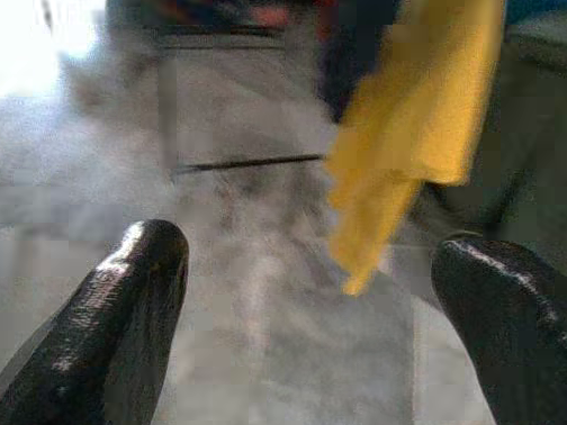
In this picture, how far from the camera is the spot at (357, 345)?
About 91 centimeters.

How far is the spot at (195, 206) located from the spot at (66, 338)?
About 106 centimeters.

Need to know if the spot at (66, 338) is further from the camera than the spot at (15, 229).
No.

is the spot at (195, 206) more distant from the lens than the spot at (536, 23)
Yes.

